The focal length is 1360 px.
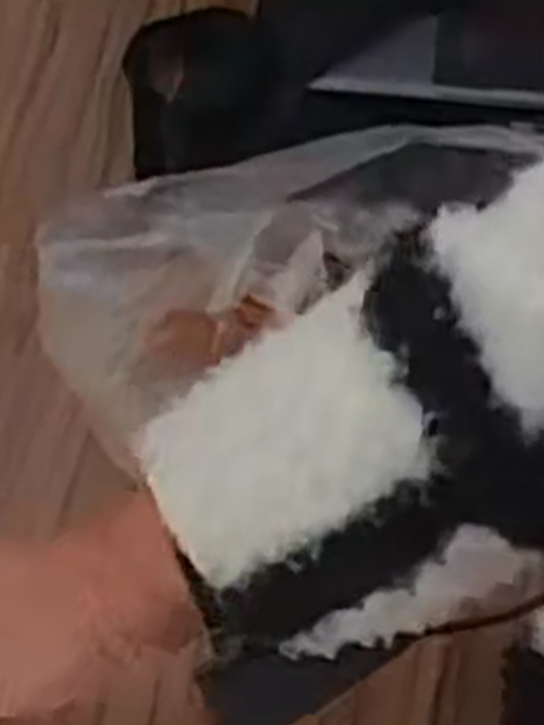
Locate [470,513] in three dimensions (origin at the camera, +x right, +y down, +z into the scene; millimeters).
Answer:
(57, 44, 393)

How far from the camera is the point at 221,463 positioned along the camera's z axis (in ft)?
1.32

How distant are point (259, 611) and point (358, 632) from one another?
0.107ft

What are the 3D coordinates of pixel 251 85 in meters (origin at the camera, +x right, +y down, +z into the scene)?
(-0.010, -0.136, 0.668)

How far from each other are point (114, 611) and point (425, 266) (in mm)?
143

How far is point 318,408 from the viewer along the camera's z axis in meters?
0.39

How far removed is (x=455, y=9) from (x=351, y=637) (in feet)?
1.31

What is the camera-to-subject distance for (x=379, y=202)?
1.978ft

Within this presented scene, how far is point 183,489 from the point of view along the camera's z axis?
0.40 meters

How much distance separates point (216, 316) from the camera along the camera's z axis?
20.20 inches

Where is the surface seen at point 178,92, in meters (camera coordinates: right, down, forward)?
(-0.046, -0.134, 0.672)

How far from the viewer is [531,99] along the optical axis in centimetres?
65.6

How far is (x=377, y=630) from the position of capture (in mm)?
412

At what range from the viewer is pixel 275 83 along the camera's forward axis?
0.66 m

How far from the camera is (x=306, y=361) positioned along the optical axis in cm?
40.3
